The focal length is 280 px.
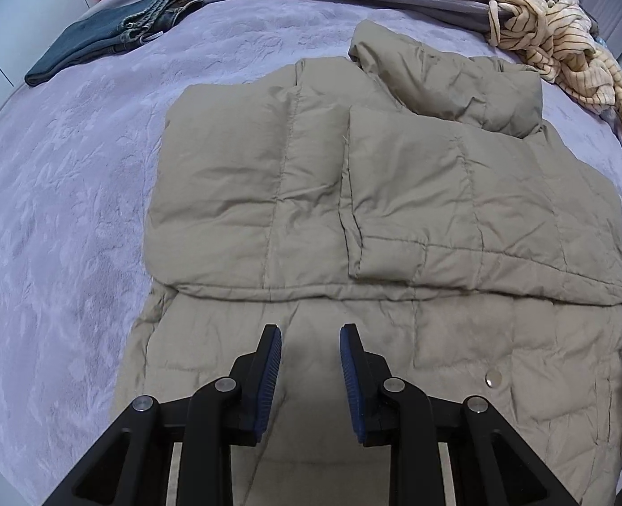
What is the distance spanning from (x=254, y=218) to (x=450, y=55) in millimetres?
285

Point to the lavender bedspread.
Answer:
(62,223)

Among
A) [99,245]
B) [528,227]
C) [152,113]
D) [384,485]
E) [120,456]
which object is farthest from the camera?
[152,113]

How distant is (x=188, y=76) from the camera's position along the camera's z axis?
25.3 centimetres

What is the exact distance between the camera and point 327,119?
0.19m

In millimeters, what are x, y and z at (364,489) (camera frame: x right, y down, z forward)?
(34, 147, 124)

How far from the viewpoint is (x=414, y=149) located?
0.597 feet

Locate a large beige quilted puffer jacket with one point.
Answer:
(353, 205)

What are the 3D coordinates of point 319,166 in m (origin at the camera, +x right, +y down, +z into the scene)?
(0.006, -0.061, 0.188)

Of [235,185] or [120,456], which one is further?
[235,185]

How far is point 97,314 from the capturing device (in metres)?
0.18

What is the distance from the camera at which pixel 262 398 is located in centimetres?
7.3

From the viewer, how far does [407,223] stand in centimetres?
17.8

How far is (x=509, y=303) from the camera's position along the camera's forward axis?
172 mm

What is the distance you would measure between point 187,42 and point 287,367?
422mm

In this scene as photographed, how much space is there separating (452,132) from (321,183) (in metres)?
0.12

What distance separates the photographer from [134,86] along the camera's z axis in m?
0.24

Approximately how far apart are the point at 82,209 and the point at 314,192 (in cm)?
22.6

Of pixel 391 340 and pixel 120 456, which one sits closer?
pixel 120 456
